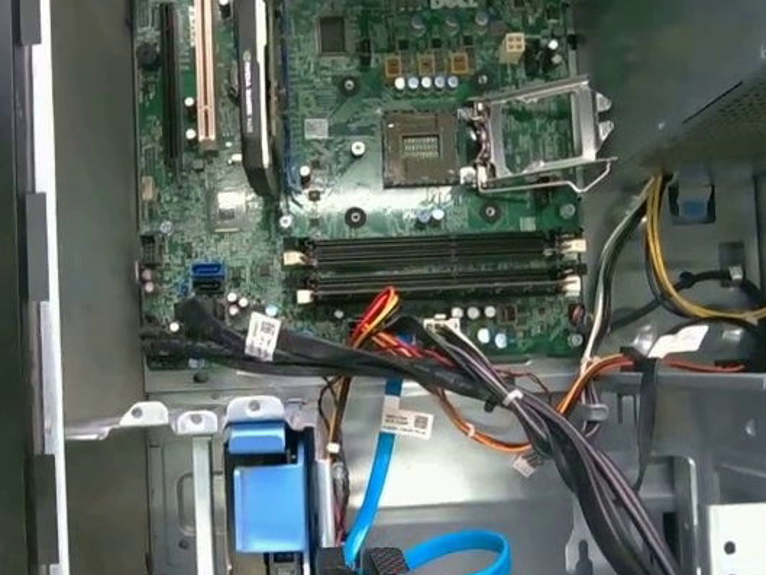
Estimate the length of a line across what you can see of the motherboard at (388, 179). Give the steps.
Actual span ≈ 22.5 cm
Edges: (139, 179), (548, 179)
Span in pixels = 548 - 139 = 409 px
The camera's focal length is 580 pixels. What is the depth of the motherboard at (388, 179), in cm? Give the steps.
Depth = focal length · actual span / span in pixels = 580 · 22.5 / 409 = 31.9 cm
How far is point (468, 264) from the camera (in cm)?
30.9
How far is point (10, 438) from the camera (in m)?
0.160
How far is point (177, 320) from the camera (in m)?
0.316
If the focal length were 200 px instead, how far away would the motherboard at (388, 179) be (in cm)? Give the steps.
Depth = focal length · actual span / span in pixels = 200 · 22.5 / 409 = 11.0 cm
